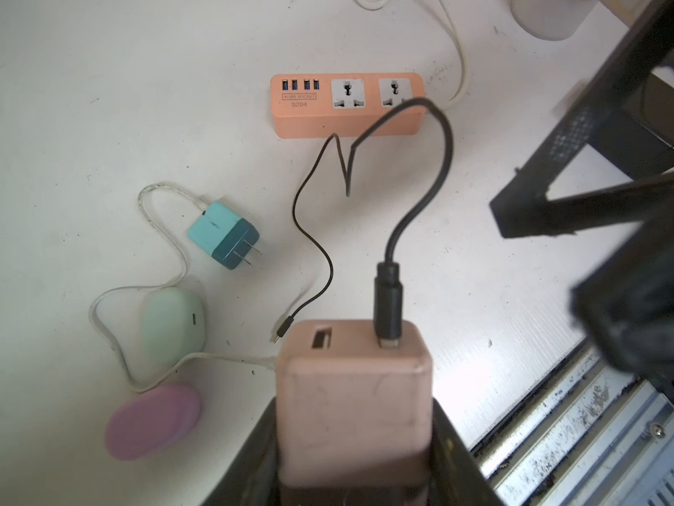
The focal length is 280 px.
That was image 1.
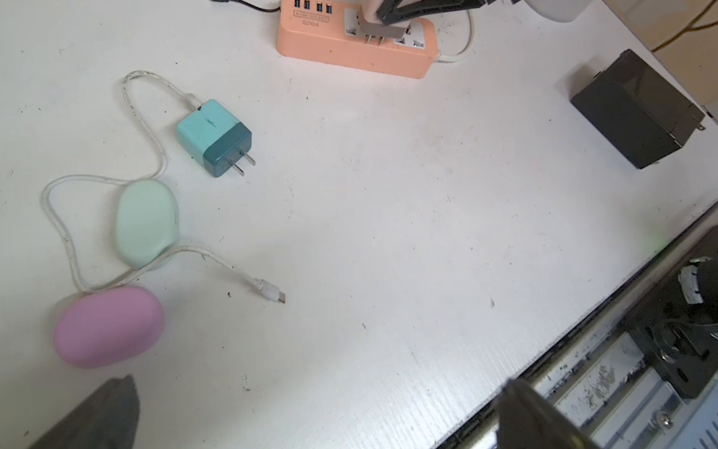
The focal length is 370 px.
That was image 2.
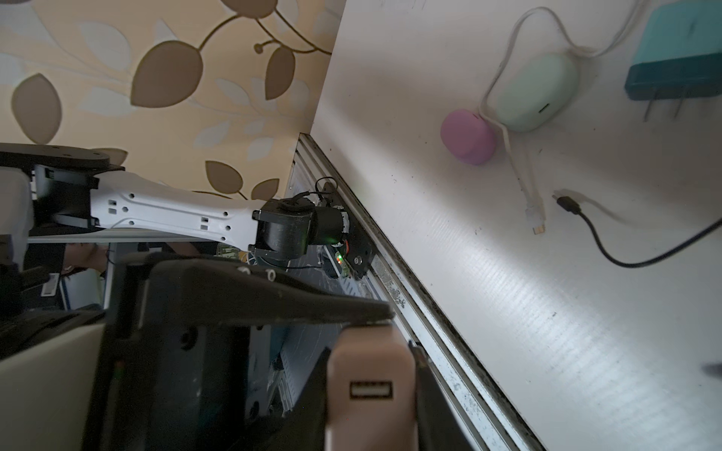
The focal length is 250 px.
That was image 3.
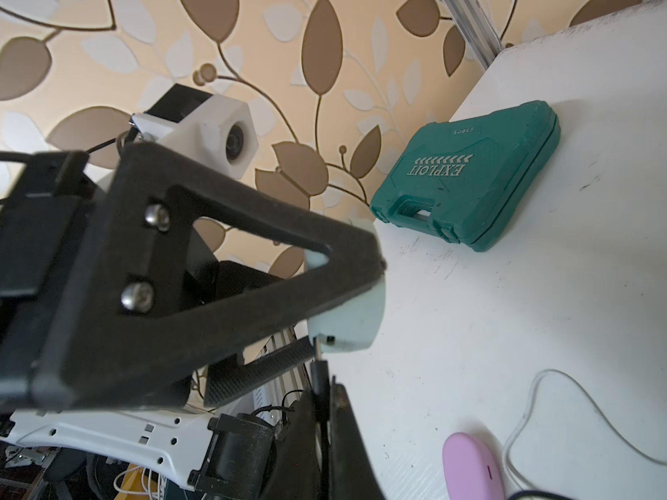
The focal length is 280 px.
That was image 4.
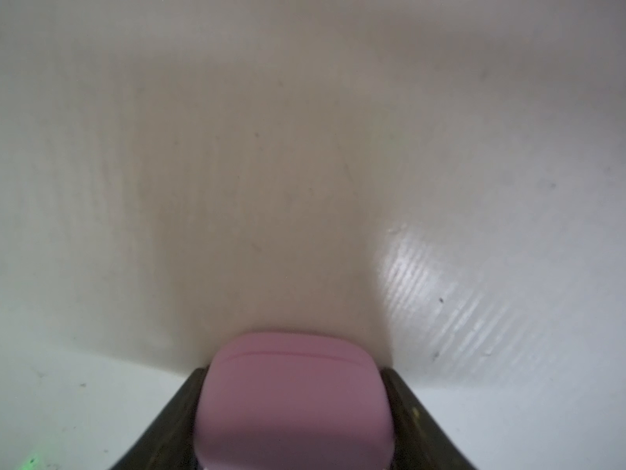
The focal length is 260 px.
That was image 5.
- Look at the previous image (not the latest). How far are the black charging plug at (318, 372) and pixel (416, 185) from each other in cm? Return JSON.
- {"value_cm": 41.9}
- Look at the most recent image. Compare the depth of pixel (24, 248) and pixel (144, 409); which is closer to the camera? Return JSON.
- {"value": "pixel (24, 248)"}
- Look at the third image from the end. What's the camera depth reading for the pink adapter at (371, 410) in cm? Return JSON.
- {"value_cm": 7.0}
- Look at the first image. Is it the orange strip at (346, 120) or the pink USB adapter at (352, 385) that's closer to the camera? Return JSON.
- {"value": "pink USB adapter"}
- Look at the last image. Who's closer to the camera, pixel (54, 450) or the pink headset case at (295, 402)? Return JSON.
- {"value": "pink headset case at (295, 402)"}
